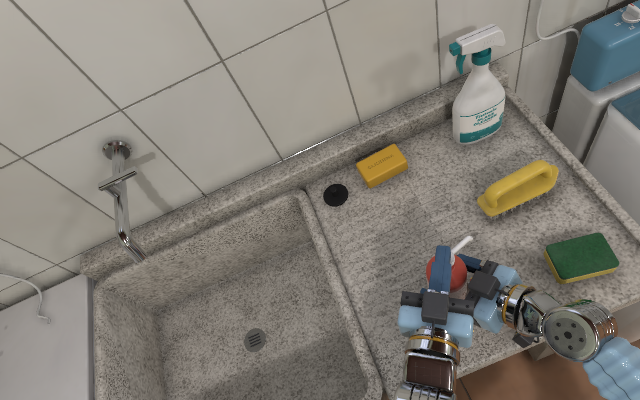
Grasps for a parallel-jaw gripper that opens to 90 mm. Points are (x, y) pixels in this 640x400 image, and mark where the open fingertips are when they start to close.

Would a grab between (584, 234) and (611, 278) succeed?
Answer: Yes

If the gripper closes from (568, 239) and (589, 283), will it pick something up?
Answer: Yes

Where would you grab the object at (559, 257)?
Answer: [[567, 238], [591, 283]]

